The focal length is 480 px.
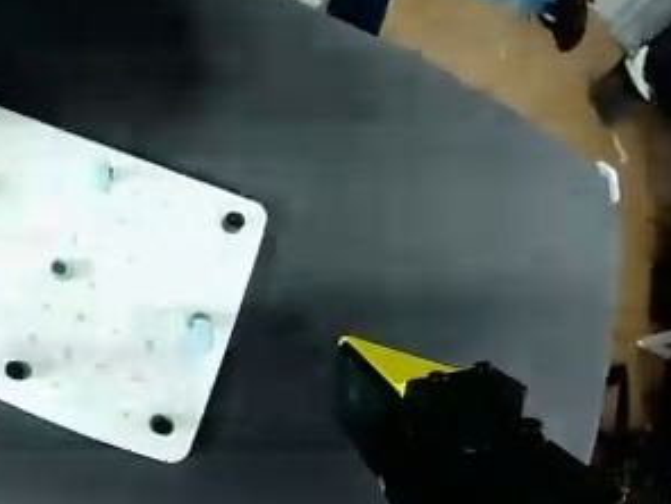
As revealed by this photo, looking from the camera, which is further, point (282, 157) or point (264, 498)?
point (282, 157)

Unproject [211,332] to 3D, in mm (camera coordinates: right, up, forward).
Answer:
(-65, -44, 251)

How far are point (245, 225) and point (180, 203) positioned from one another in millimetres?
41

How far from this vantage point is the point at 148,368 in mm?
238

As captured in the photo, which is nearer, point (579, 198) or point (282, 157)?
point (282, 157)

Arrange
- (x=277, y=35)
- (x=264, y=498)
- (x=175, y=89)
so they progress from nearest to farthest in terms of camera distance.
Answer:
(x=264, y=498), (x=175, y=89), (x=277, y=35)

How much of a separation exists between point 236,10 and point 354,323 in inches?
9.53

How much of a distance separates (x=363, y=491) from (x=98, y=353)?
18.6cm

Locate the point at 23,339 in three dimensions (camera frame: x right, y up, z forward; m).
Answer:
(-0.157, -0.052, 0.210)

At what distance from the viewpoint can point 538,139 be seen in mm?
439

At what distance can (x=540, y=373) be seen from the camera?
0.373 metres

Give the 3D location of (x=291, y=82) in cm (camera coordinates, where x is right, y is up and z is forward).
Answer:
(-2.8, 12.0, 32.8)

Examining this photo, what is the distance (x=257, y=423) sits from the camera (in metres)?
0.264

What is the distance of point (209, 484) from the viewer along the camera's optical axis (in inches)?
9.63

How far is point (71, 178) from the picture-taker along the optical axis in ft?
0.785

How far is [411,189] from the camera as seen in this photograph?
0.350 m

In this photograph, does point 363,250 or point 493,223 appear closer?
point 363,250

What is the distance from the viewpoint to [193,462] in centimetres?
24.4

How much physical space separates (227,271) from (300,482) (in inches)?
5.39

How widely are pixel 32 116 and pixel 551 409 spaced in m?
0.457

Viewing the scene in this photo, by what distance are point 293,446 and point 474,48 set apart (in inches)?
65.63

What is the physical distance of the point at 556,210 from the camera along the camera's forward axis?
42.6cm

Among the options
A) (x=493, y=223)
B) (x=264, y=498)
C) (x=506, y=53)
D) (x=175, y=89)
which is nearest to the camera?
(x=264, y=498)
